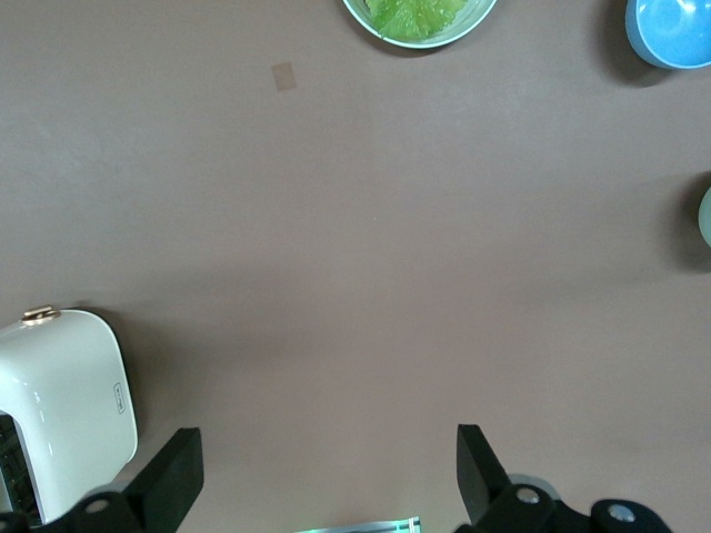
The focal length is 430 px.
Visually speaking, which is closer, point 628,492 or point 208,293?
point 208,293

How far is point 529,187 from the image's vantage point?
1.798ft

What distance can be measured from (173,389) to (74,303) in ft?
0.561

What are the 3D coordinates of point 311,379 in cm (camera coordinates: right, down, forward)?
(-6.6, 14.9, 59.6)

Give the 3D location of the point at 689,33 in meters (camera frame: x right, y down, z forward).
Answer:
(0.385, -0.277, 0.500)

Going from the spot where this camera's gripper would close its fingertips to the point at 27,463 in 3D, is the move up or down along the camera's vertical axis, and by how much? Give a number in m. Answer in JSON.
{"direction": "down", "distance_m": 0.134}

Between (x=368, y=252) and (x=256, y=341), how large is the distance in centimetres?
19.3

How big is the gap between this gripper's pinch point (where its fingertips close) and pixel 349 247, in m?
0.403

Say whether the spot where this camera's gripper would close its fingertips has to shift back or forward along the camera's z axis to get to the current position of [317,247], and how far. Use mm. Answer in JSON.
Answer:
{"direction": "forward", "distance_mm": 391}

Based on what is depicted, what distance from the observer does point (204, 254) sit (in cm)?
55.1

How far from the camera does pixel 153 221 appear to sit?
53.9 centimetres

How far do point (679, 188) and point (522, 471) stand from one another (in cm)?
45.2

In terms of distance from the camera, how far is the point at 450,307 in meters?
0.580

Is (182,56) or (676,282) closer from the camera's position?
(182,56)

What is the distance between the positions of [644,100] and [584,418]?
0.439 m

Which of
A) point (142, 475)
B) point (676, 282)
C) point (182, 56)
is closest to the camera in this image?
point (142, 475)

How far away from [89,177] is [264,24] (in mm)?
281

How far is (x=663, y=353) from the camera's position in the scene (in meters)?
0.607

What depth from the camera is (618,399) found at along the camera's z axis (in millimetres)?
621

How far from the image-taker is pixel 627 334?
1.964 feet

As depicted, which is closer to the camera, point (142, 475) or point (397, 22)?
point (142, 475)

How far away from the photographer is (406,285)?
22.49 inches

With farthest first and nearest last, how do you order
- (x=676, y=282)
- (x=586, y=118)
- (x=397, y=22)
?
(x=676, y=282)
(x=586, y=118)
(x=397, y=22)

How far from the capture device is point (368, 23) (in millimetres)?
477

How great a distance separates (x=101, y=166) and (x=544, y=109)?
0.548 meters

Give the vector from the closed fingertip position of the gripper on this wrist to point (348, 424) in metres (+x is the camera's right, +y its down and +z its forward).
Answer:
(-0.005, 0.157, 0.450)

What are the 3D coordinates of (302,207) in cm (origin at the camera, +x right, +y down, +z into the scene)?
(-7.1, -8.1, 54.3)
